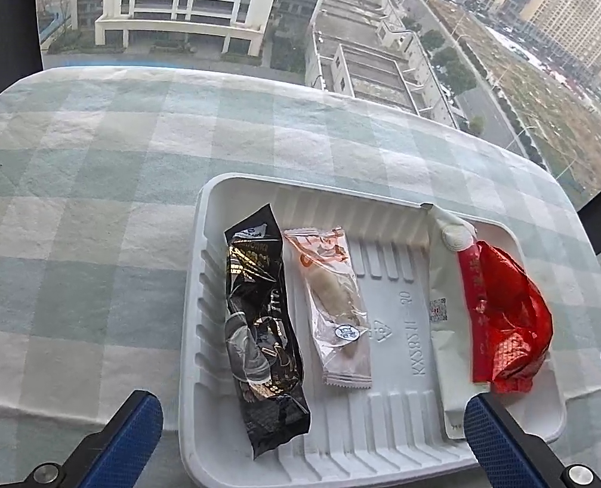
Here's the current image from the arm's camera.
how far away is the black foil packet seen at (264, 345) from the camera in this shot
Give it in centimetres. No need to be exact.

~19cm

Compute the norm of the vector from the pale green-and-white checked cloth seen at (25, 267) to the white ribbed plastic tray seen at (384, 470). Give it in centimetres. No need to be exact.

~26cm

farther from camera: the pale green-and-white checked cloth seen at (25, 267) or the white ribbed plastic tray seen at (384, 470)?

the pale green-and-white checked cloth

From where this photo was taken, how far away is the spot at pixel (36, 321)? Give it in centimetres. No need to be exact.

~18cm

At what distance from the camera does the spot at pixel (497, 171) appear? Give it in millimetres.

~420mm

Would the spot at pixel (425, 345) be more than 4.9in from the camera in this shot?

yep

